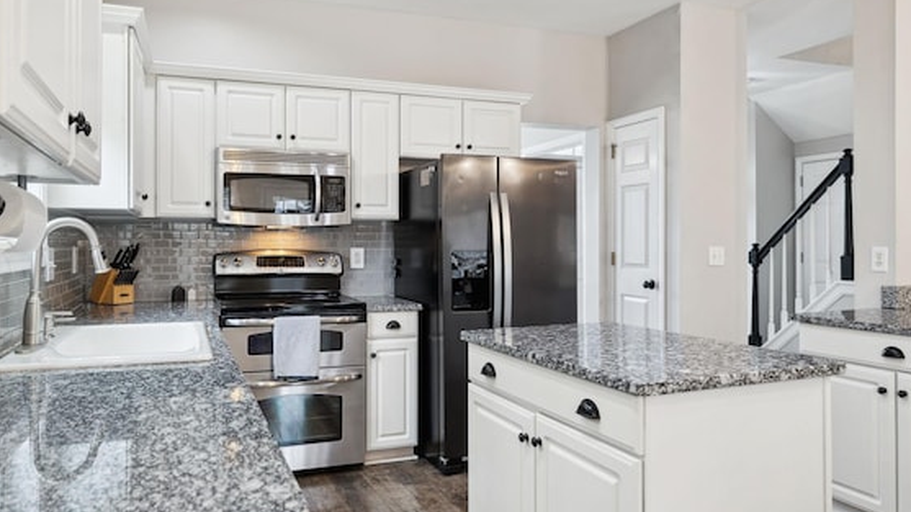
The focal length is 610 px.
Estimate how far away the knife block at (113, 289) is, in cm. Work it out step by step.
Endpoints: (90, 287), (134, 287)
True size ≈ 22.8 cm
Size in the image = 134 - 90 = 44 px
Depth = focal length * true size / size in the image = 610 * 22.8 / 44 = 316.1 cm
